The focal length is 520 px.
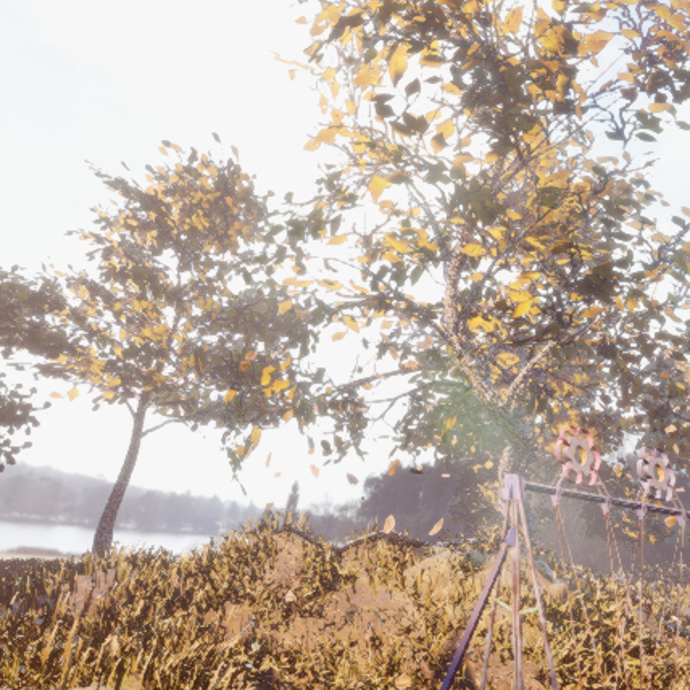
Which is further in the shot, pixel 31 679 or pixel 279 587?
pixel 279 587

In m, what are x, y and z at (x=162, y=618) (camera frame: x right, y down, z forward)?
(-6.27, 9.31, 19.68)

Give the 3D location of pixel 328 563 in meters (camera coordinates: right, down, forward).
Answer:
(-0.59, 8.62, 22.11)

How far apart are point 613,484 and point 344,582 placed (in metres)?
47.8

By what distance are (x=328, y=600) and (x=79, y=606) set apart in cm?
897

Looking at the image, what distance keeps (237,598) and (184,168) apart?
103 feet

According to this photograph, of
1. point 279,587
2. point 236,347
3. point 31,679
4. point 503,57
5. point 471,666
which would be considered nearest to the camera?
point 31,679

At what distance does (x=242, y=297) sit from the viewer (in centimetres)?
5036

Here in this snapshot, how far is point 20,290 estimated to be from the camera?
117 feet

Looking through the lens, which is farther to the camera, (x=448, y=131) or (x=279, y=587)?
(x=279, y=587)

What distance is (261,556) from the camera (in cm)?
2216

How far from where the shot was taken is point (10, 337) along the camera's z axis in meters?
35.6

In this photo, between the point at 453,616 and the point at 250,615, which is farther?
the point at 250,615

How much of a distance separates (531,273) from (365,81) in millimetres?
10453

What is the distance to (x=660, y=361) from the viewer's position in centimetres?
3204

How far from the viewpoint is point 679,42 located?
49.5 ft

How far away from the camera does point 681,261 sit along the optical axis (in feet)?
63.0

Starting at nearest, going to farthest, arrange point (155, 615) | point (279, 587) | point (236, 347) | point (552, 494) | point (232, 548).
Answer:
1. point (552, 494)
2. point (155, 615)
3. point (279, 587)
4. point (232, 548)
5. point (236, 347)

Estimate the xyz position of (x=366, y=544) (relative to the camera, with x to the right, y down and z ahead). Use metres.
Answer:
(1.08, 8.77, 24.47)

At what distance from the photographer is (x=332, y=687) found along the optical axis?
18.0m

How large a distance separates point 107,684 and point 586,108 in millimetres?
23334

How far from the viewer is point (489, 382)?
25.1m

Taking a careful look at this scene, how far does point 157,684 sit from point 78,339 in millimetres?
31029
